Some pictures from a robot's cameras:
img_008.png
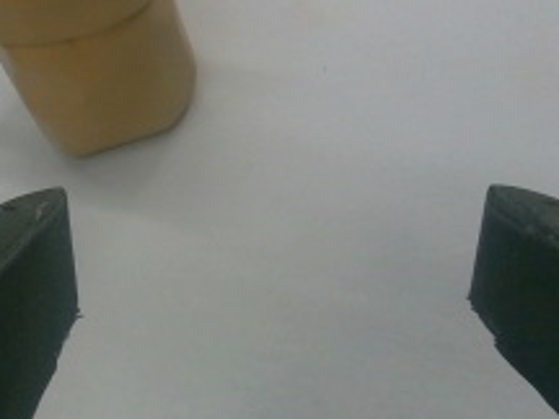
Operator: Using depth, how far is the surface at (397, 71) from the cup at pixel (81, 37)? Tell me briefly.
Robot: Just about 5.1 inches.
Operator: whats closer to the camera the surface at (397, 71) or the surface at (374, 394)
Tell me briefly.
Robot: Pretty sure it's the surface at (374, 394).
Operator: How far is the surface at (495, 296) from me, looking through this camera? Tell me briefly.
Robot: Close to 3.8 inches.
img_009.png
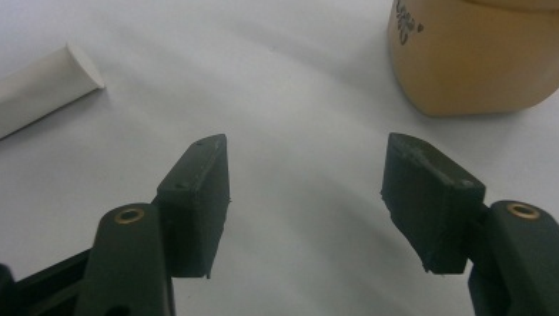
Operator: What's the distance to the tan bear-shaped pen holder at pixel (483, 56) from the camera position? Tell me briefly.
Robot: Close to 4.1 inches.
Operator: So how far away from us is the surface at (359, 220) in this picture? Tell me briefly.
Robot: Its depth is about 4.8 inches.
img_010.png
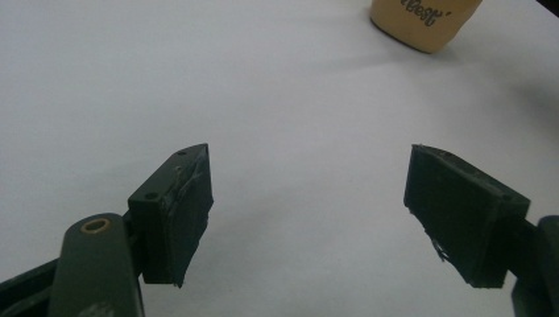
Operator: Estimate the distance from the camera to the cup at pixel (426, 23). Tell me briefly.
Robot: Somewhere near 9.4 inches.
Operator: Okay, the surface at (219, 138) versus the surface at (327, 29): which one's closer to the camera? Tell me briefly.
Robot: That would be the surface at (219, 138).
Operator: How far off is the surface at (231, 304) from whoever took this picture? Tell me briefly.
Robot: It's about 4.7 inches away.
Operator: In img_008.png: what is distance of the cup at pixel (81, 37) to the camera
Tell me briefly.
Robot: It's roughly 6.9 inches from the lens.
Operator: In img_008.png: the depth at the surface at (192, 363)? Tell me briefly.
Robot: The surface at (192, 363) sits about 6.8 inches away.
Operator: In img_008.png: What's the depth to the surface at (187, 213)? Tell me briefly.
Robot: Looks like 8.1 inches.
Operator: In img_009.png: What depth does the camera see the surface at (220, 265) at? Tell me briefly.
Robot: Approximately 4.8 inches.
